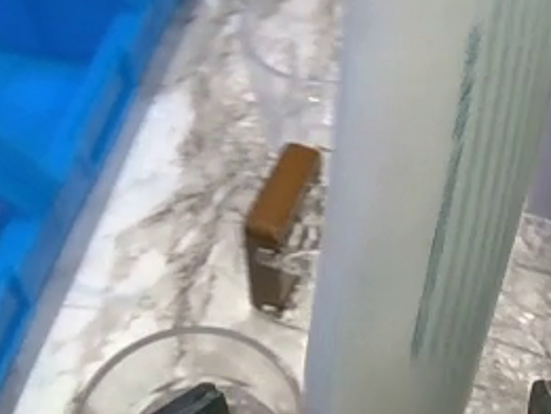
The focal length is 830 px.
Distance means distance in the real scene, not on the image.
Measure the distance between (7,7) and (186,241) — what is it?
0.182 metres

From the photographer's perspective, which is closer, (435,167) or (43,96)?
(435,167)

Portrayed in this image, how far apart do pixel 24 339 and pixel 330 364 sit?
32.2 cm

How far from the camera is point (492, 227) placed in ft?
0.416

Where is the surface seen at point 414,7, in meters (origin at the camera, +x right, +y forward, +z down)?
(0.018, 0.110, -0.026)

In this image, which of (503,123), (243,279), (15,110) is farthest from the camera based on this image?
(15,110)

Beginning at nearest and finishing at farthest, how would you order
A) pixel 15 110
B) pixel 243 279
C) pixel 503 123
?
pixel 503 123 → pixel 243 279 → pixel 15 110

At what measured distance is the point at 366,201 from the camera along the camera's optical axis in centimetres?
12.7

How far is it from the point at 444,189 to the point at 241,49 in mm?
467

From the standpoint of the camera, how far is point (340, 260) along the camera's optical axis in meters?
0.135

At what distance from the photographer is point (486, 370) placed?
42.2 cm

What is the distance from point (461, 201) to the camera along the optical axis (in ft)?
0.401

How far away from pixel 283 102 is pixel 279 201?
5.68 inches

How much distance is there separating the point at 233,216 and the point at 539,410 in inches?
14.89

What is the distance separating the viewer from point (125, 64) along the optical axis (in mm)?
502

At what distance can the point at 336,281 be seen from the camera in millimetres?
139

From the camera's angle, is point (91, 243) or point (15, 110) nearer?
point (91, 243)

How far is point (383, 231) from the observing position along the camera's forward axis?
0.127 m

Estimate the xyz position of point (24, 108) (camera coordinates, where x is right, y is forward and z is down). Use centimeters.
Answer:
(-14.9, 54.3, -5.7)

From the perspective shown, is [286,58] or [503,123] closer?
[503,123]

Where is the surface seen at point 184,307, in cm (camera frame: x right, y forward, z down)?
(-4.8, 45.8, 5.5)

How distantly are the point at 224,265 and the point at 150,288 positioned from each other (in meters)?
0.042

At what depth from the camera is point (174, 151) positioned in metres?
0.523
